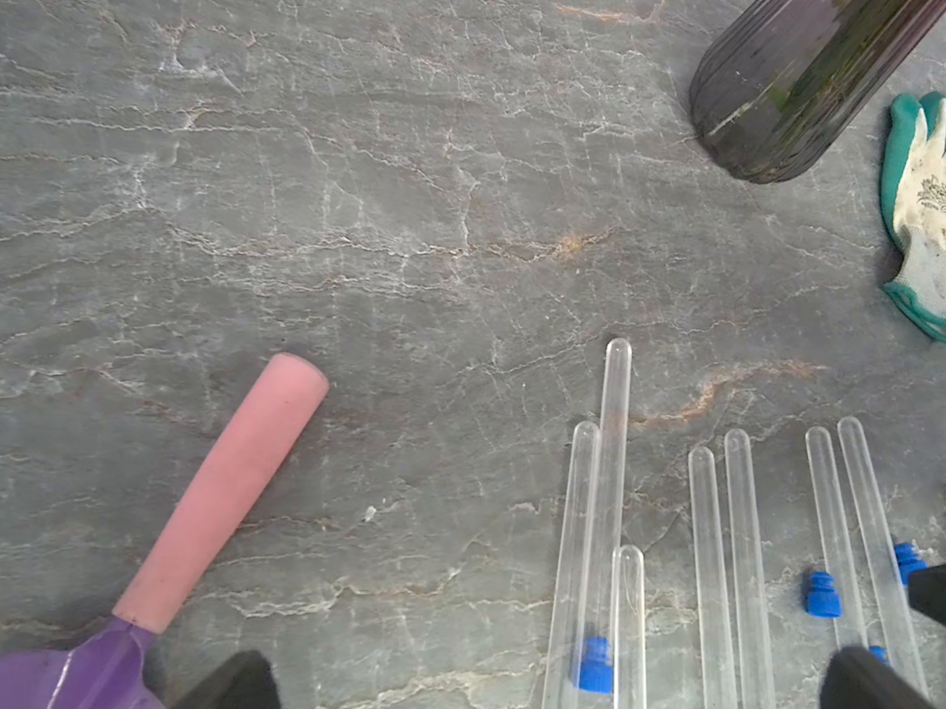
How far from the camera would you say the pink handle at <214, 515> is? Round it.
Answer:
About 0.20 meters from the camera.
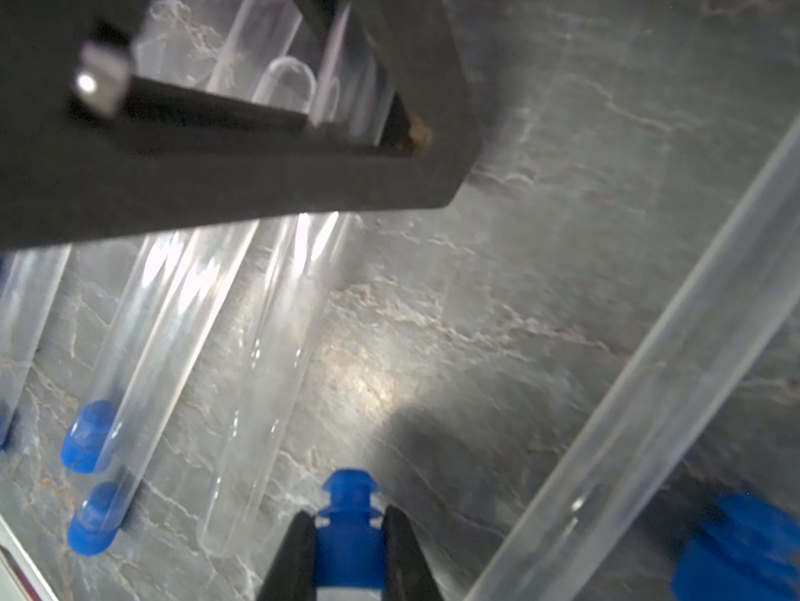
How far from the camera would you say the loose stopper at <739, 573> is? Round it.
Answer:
About 0.07 meters from the camera.
